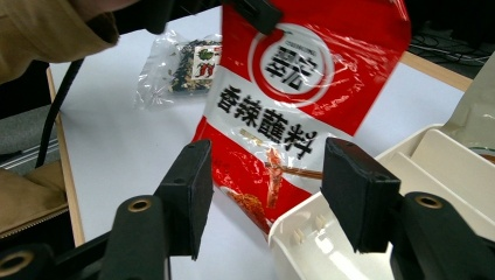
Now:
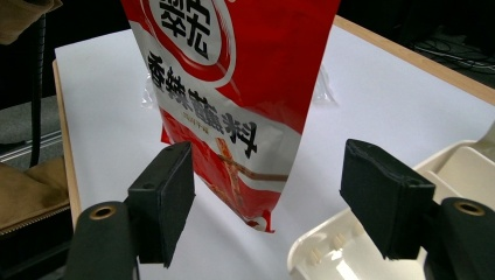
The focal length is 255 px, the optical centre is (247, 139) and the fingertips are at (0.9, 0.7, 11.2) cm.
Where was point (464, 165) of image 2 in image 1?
[432, 146]
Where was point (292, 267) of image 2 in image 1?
[271, 240]
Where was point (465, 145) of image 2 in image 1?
[433, 128]
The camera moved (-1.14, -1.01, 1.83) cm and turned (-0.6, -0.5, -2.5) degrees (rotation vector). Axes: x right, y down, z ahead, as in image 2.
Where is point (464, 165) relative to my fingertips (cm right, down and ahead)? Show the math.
In image 1: (432, 146)
Lens distortion: small
Without the rotation = (432, 146) rotated by (0.6, 0.5, 2.5) degrees = (435, 152)
Disparity in x = 435 − 464 = -29 px
Pixels from centre = 435 − 247 = 188 px
Depth = (focal length × move right − pixels from centre × move ahead) / disparity = (255 × (-1.14) − 188 × 1.83) / (-29) = (-290.7 − 344.04) / (-29) = -634.74 / (-29) = 21.9 cm
Right of the camera ≈ 18.9 cm
Down from the camera ≈ 2.2 cm
From the fingertips = (right, down, depth) − fingertips = (18.9, 2.2, 21.9) − (0.9, 0.7, 11.2) = (18.0, 1.5, 10.7) cm
Would the fingertips close on that exact spot? no
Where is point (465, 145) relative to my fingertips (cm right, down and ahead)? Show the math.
In image 1: (433, 128)
Lens distortion: small
Without the rotation = (433, 128) rotated by (0.6, 0.5, 2.5) degrees = (437, 133)
Disparity in x = 437 − 465 = -28 px
Pixels from centre = 437 − 247 = 190 px
Depth = (focal length × move right − pixels from centre × move ahead) / disparity = (255 × (-1.14) − 190 × 1.83) / (-28) = (-290.7 − 347.7) / (-28) = -638.4 / (-28) = 22.8 cm
Right of the camera ≈ 19.7 cm
Down from the camera ≈ 0.5 cm
From the fingertips = (right, down, depth) − fingertips = (19.7, 0.5, 22.8) − (0.9, 0.7, 11.2) = (18.8, -0.2, 11.6) cm
Would the fingertips close on that exact spot? no
